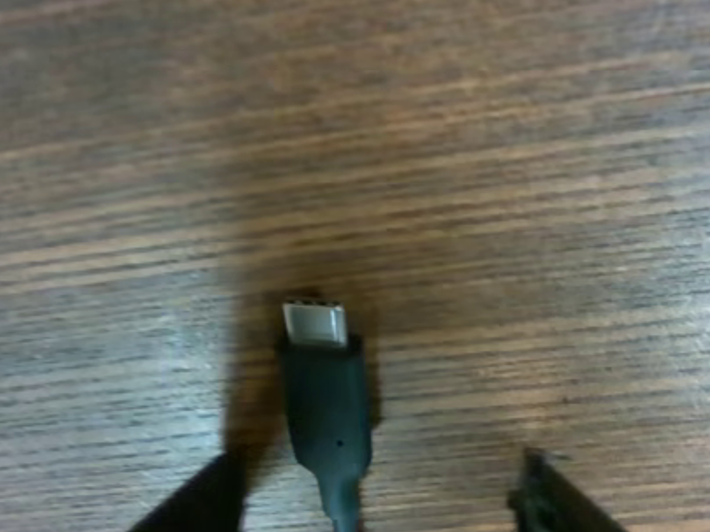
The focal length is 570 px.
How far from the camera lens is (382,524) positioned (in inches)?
3.94

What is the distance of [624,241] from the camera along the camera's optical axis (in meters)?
0.07

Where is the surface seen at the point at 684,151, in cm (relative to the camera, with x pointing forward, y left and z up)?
(6.6, -4.0, 1.4)

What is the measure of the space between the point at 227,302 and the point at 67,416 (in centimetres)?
3.6

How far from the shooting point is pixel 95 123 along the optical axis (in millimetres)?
70

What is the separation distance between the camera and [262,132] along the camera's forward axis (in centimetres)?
6.9

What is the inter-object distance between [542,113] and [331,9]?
0.087ft

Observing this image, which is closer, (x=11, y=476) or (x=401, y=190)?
(x=401, y=190)

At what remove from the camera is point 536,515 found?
0.08 m

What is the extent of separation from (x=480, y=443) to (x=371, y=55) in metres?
0.06

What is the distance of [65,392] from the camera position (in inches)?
3.56

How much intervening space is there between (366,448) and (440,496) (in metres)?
0.02

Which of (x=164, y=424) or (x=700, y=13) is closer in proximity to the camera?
(x=700, y=13)

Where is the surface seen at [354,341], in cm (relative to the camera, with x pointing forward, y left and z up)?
(8.1, 0.0, -1.1)

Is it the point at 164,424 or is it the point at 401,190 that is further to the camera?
the point at 164,424

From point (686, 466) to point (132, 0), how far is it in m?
0.10

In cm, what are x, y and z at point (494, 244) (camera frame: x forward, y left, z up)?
(7.4, -1.8, 0.3)

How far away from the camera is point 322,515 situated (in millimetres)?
100

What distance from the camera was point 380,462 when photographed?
0.306ft

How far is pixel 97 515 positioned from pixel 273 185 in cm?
7.3

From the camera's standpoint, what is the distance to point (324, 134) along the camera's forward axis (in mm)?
69
